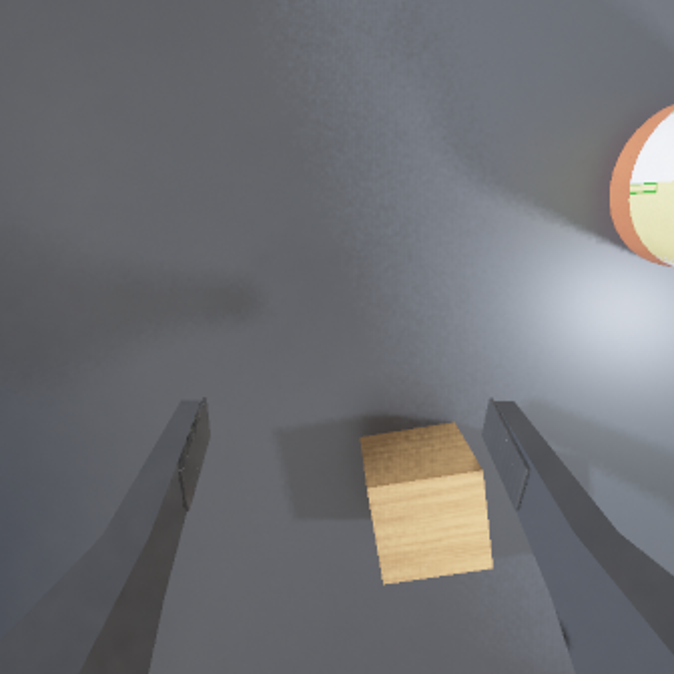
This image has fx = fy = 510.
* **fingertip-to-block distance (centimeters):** 8.0
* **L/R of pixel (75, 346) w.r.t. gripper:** left
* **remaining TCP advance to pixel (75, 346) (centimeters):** 9.0
